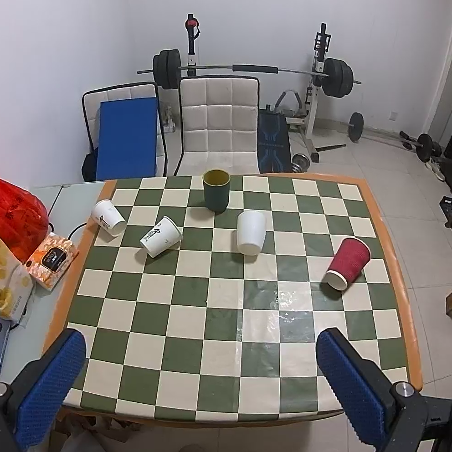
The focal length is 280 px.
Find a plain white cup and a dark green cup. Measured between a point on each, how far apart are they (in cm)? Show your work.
Plain white cup: at (251, 232), depth: about 64.4 cm
Dark green cup: at (216, 189), depth: about 70.1 cm
Offset across the image: about 13.6 cm
Depth offset = 70.1 - 64.4 = 5.7 cm
Straight-line distance = sqrt(offset across the image^2 + depth offset^2) = sqrt(13.6^2 + 5.7^2) = 14.7 cm
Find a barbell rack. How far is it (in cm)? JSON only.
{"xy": [253, 69], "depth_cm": 171.1}
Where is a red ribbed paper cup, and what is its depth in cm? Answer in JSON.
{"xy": [347, 263], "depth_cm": 57.1}
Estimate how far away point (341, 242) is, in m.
0.686
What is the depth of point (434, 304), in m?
1.252
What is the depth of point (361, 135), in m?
2.333
